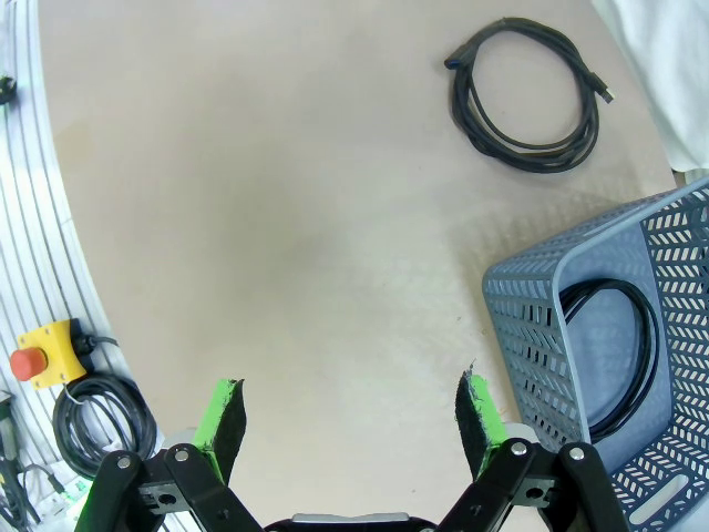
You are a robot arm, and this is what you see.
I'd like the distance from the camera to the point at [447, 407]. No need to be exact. ~33 cm
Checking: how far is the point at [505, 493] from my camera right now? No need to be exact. ~7 cm
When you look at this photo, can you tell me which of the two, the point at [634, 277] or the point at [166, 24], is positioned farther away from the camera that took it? the point at [634, 277]
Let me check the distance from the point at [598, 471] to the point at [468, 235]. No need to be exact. ~27 cm
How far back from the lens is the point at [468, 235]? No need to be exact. ~33 cm
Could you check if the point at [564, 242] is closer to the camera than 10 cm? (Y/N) N
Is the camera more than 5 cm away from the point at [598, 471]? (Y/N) Y
